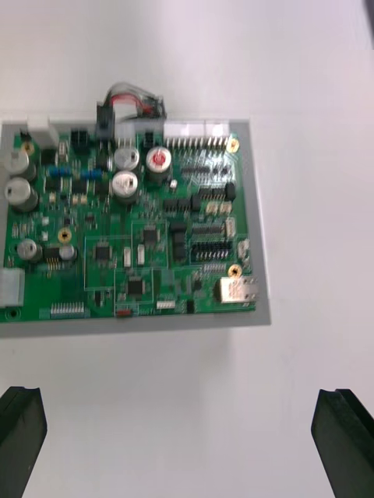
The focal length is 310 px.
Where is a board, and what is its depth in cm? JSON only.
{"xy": [194, 244], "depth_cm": 21.9}
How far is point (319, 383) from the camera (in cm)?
33.5
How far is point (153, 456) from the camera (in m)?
0.311
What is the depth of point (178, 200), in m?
0.225
